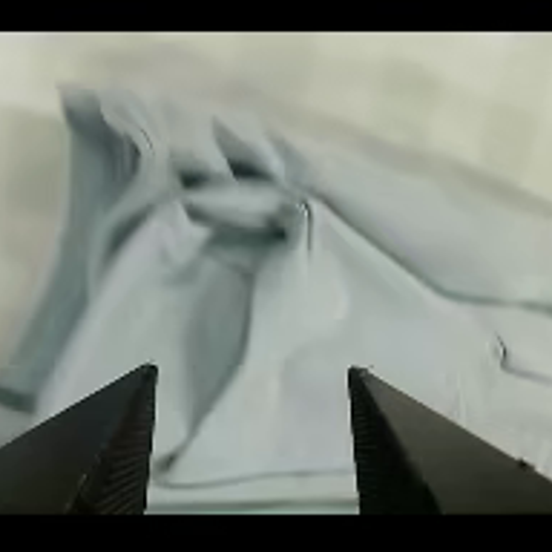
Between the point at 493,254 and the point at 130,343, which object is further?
the point at 493,254

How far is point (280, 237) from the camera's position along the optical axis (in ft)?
1.046

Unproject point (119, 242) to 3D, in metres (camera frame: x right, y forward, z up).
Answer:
(-0.063, 0.279, 0.013)

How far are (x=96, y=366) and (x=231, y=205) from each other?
89 millimetres

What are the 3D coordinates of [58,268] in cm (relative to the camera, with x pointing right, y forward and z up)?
(-8.5, 26.8, 0.3)

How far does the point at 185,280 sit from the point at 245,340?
42 mm

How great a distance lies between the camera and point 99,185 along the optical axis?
27.1 centimetres

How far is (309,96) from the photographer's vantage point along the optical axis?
0.315 metres

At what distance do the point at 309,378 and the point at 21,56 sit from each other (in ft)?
0.624

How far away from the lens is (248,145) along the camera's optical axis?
30.2cm

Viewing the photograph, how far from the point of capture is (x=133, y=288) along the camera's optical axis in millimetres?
286

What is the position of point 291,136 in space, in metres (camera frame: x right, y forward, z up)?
(0.007, 0.313, 0.063)

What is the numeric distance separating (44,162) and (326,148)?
129mm

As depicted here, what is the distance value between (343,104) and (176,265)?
0.110 meters

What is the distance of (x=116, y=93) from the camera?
270 mm

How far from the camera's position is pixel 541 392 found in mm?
427

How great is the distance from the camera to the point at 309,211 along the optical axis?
32.5 cm

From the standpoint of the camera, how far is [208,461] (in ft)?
1.032

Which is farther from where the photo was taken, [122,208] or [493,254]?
[493,254]

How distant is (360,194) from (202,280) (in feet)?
0.301
